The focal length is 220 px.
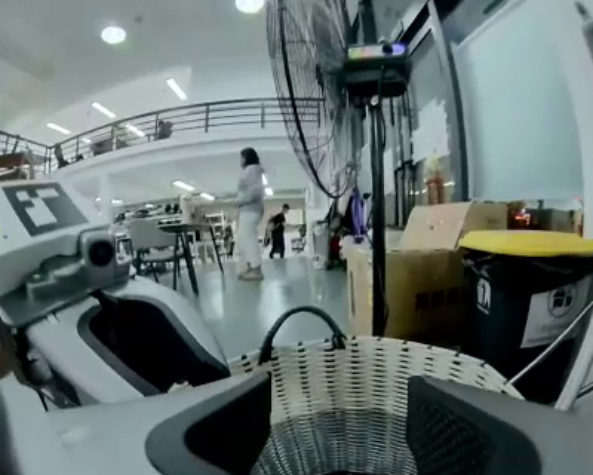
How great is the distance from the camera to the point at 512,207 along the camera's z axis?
36.16 inches

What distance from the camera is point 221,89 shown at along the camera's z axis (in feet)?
15.525

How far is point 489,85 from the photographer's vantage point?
96.9cm

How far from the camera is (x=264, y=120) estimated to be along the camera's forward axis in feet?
15.634

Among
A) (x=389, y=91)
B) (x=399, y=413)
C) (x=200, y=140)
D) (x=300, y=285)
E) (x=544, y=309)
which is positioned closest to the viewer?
(x=399, y=413)

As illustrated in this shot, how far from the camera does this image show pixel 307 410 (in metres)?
0.306

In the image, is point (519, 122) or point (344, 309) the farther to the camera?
point (344, 309)

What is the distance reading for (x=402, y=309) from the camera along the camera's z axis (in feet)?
2.587

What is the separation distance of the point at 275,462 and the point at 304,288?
200.8cm

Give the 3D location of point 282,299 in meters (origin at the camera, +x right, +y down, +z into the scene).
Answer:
(-0.138, 0.553, 1.995)

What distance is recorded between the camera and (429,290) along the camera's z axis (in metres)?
0.777

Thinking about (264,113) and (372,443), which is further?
(264,113)

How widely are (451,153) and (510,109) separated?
0.517 meters

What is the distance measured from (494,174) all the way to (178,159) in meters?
5.357

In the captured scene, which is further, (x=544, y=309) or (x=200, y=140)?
(x=200, y=140)

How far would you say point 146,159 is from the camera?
15.237 ft

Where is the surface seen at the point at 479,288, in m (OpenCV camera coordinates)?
(0.576, 0.151, 0.549)

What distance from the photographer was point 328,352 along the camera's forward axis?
1.052 feet

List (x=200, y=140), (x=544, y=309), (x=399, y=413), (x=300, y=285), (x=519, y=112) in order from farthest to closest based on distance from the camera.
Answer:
(x=200, y=140) → (x=300, y=285) → (x=519, y=112) → (x=544, y=309) → (x=399, y=413)

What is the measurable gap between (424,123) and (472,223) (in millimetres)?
1371

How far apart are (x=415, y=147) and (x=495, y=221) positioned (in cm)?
134.9

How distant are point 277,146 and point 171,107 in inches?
108.53

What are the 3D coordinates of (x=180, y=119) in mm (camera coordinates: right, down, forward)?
(-2672, -2662, 4747)
